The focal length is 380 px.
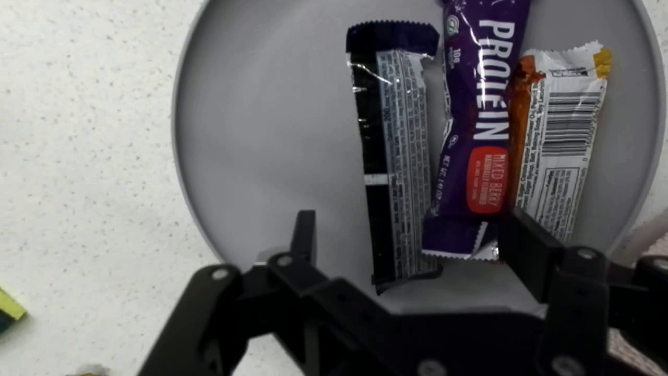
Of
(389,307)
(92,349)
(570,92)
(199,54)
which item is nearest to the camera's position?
(570,92)

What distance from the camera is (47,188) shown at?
26.3 cm

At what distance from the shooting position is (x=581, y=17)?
0.638ft

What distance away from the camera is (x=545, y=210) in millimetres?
211

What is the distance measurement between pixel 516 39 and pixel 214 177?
0.611 ft

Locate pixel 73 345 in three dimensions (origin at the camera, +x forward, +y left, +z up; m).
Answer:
(0.308, 0.212, -0.127)

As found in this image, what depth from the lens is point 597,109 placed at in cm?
19.5

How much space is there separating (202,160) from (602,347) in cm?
21.8

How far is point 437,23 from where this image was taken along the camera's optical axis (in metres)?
0.206

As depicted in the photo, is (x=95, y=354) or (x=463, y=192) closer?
(x=463, y=192)

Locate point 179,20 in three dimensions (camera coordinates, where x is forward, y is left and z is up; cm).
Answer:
(21.9, 9.0, 9.6)

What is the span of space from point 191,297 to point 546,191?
188 mm

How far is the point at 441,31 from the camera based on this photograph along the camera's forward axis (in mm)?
206

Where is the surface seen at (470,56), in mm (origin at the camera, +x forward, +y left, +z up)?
(185, -65, 64)

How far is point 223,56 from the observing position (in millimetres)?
219

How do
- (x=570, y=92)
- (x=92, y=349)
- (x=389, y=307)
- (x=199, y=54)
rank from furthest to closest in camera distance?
1. (x=92, y=349)
2. (x=389, y=307)
3. (x=199, y=54)
4. (x=570, y=92)

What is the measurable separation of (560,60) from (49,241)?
1.142ft

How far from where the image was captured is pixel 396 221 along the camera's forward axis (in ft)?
0.714

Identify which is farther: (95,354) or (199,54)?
(95,354)

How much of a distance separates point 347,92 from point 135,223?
0.564ft

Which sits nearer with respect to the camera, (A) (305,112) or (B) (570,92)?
(B) (570,92)

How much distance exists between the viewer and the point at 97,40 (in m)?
0.226

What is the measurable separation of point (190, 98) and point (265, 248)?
0.106m
